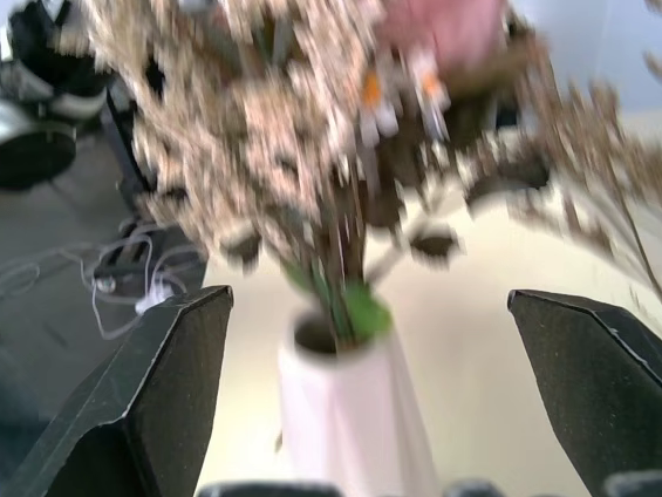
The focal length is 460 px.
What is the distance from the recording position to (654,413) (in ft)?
0.204

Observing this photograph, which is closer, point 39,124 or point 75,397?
point 75,397

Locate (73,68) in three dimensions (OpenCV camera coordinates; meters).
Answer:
(-0.157, -0.110, 0.281)

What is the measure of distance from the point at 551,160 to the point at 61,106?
296 millimetres

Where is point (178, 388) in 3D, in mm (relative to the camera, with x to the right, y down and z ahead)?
(-23, 21, 70)

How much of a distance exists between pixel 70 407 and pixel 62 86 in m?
0.287

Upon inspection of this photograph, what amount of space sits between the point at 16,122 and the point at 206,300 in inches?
10.88

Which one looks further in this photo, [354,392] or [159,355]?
[354,392]

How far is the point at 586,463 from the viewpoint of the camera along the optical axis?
0.253ft

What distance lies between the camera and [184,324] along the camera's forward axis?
0.243 ft

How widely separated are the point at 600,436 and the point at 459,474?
0.675 ft

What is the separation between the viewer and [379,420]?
0.543ft

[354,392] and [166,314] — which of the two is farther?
[354,392]

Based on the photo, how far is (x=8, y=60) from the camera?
0.270 metres

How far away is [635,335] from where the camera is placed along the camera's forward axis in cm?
7.0

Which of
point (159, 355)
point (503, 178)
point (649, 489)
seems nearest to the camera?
point (649, 489)

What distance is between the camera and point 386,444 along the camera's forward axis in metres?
0.169

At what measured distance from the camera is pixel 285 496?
0.045 m

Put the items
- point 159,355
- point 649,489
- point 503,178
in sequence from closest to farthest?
1. point 649,489
2. point 159,355
3. point 503,178

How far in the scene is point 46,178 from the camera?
1.046 ft

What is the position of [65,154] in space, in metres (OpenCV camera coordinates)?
(-0.184, -0.065, 0.319)

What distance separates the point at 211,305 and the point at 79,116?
0.283 m
